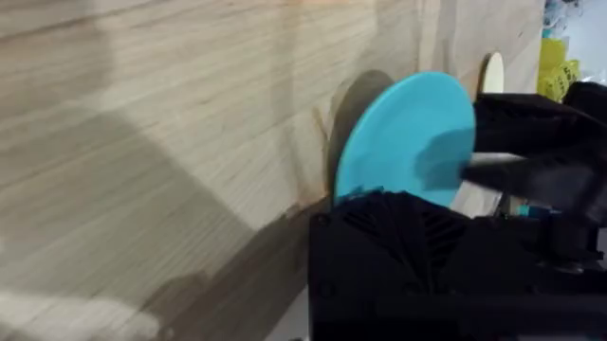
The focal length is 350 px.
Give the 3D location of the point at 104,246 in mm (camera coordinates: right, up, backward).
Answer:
(-55, -21, -98)

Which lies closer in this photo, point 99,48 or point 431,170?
point 99,48

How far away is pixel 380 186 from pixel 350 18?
0.092 m

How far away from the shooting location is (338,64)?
0.178 metres

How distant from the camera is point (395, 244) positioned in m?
0.154

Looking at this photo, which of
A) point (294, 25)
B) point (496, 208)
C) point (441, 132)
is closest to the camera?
point (294, 25)

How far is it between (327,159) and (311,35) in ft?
0.191

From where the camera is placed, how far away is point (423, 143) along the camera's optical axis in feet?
0.658

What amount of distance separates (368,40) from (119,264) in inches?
6.68

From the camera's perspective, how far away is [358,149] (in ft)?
0.614

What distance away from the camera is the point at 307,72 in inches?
6.28

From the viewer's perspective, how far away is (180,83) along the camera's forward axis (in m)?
0.110

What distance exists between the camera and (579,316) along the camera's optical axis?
0.335 ft

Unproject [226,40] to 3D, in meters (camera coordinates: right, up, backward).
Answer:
(-0.026, 0.047, -0.122)

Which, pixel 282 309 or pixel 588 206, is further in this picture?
pixel 588 206

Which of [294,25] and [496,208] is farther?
[496,208]

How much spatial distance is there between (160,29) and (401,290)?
4.67 inches

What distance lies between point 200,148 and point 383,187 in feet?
0.370

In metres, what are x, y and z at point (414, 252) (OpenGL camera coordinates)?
(0.050, -0.034, -0.150)

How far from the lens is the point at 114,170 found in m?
0.098

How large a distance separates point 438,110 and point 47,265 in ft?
0.621

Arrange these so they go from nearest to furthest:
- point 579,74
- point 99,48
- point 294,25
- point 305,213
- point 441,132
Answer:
point 99,48
point 294,25
point 305,213
point 441,132
point 579,74

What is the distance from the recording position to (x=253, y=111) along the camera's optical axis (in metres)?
0.136
